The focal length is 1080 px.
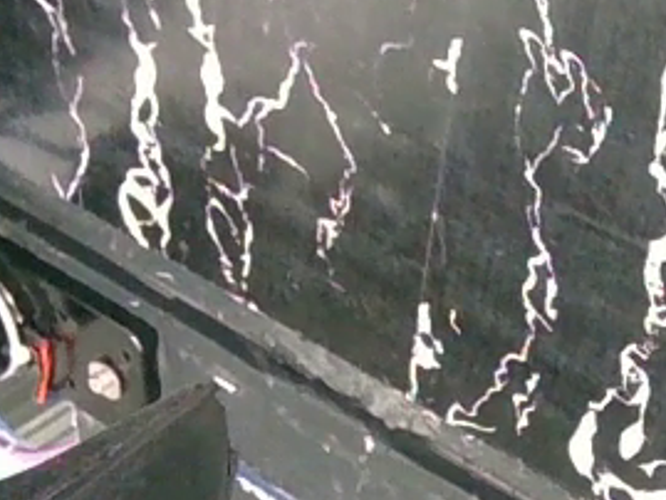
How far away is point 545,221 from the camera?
1.009 ft

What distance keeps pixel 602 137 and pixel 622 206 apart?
2.1 cm

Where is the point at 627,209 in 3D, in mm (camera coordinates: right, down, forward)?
(81, -11, 287)

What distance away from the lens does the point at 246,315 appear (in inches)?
16.87

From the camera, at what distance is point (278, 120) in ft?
1.198

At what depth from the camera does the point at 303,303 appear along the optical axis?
1.311 feet

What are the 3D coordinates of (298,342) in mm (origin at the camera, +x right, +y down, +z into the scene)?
(-11, 35, 415)

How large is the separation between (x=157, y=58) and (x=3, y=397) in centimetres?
27.4

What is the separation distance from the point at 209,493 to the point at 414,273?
0.216m

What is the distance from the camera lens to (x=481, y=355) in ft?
1.150

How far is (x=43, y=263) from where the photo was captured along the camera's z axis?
511 millimetres

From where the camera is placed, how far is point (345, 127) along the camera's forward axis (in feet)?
1.135

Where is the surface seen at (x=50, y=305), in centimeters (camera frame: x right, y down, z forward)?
(-12.2, 2.5, 51.3)

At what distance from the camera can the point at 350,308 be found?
15.06 inches

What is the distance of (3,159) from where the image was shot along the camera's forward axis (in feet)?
1.609

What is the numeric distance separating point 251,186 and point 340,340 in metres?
0.063

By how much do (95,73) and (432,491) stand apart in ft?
0.652
